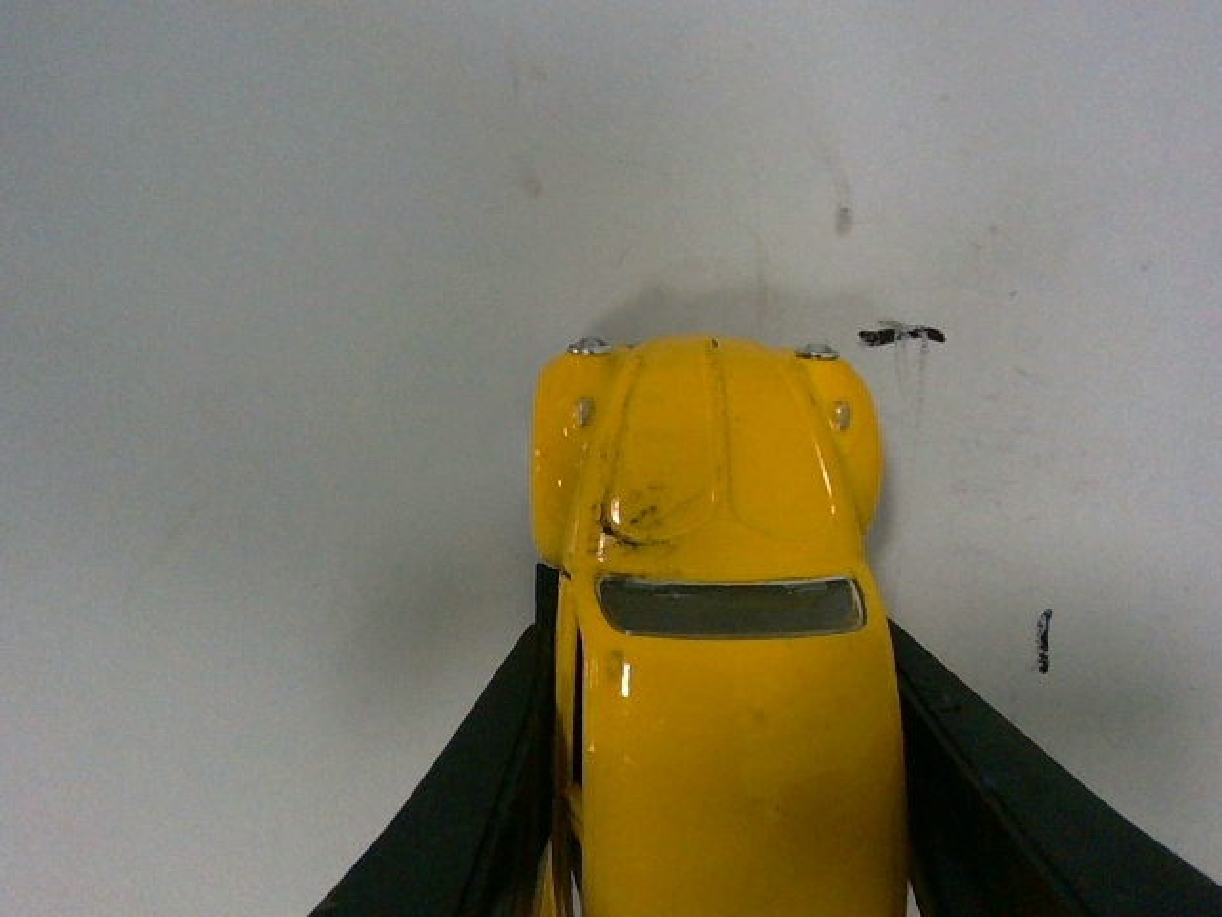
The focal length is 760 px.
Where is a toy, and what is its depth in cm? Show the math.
Location: (724, 631)
Edge pixels: (556, 629), (886, 625)
Size in the image = √((886 − 556)² + (629 − 625)²) = 330 px
Real size ≈ 3.6 cm
Depth = focal length × real size / size in the image = 760 × 3.6 / 330 = 8.3 cm
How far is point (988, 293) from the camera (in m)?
0.131
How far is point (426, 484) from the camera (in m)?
0.116
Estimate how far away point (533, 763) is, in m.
0.076
